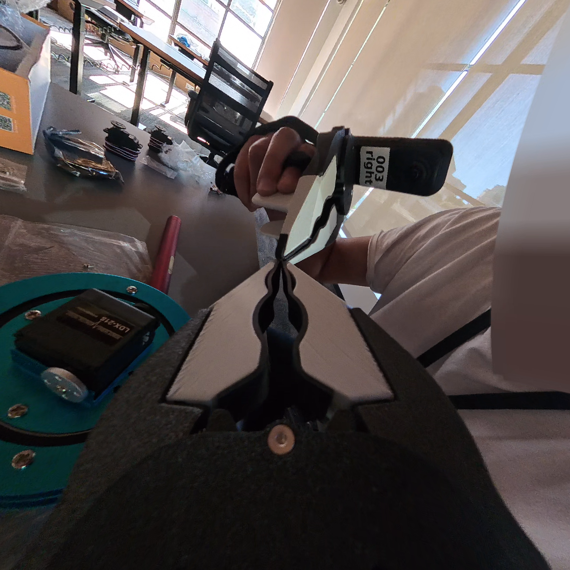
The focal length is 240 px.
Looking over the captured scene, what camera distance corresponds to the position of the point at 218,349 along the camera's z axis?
77 millimetres

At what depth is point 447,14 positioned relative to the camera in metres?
2.13

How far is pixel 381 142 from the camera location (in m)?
0.22

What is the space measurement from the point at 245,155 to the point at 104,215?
0.700ft

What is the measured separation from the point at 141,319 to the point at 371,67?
4.18m

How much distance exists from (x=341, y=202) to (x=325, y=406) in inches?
7.75

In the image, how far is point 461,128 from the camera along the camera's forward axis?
1.69 m

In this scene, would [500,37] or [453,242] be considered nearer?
[453,242]

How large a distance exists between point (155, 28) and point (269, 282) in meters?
6.76

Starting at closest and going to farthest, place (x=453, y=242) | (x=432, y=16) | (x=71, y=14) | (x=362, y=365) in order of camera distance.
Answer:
(x=362, y=365) < (x=453, y=242) < (x=432, y=16) < (x=71, y=14)

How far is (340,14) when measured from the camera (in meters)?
4.51

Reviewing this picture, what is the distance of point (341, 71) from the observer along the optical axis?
380.3 cm

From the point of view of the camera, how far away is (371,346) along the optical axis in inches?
3.11

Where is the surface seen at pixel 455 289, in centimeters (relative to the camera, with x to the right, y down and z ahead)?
(21.1, 0.5, 29.6)

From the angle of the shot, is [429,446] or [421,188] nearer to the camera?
[429,446]

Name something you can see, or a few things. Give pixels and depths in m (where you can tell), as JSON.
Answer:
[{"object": "grey table", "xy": [197, 222], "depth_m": 0.416}, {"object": "clear plastic bag", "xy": [61, 246]}, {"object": "red cylinder", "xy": [166, 250], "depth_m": 0.304}, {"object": "orange box", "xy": [18, 108], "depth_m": 0.273}, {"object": "teal round plate", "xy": [168, 305], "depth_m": 0.179}, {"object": "black servo", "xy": [83, 336], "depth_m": 0.114}]

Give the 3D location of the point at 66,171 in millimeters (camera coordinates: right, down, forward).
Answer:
(-296, -154, 324)

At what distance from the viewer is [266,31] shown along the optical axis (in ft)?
15.43
